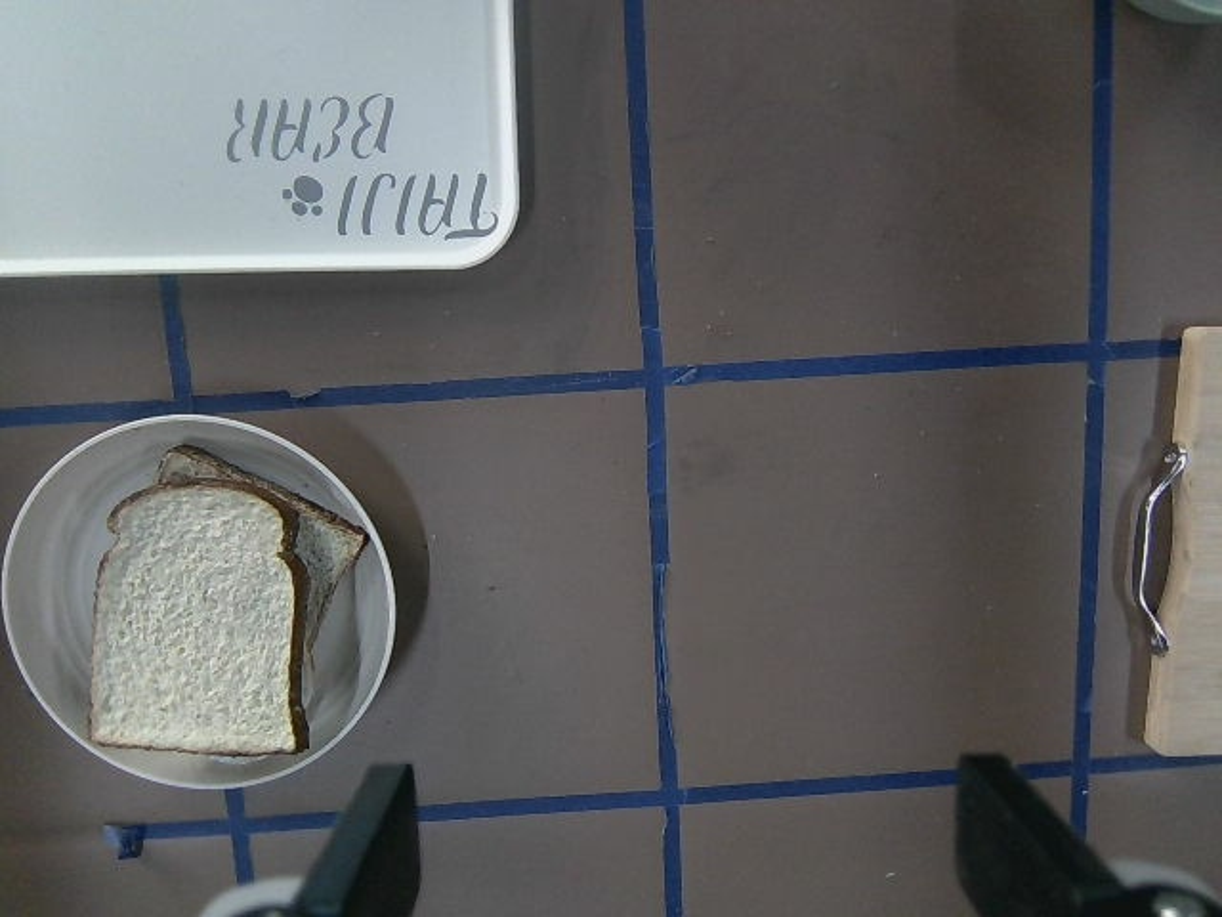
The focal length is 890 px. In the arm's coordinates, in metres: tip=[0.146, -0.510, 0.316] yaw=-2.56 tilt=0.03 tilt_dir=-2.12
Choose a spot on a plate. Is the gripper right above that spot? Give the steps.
Plate: at (62, 535)
Where the gripper would land: (621, 509)
Error right in the picture ≈ -0.291 m
Error up in the picture ≈ -0.004 m
Picture right, in the arm's axes = (cos(yaw), sin(yaw)) = (cos(-2.56), sin(-2.56)) = (-0.836, -0.549)
Picture up, in the arm's axes = (-sin(yaw), cos(yaw)) = (0.549, -0.836)
Move = error right * picture right + error up * picture up = -0.291 * (-0.836, -0.549) + (-0.004) * (0.549, -0.836) = (0.241, 0.163) m
Goal = tip + move = (0.146, -0.510) + (0.241, 0.163) = (0.387, -0.347) m
Distance to move = sqrt(0.241^2 + 0.163^2) = 0.291 m
Lined up (within 0.02 m)? 0.291 >= 0.02, so no
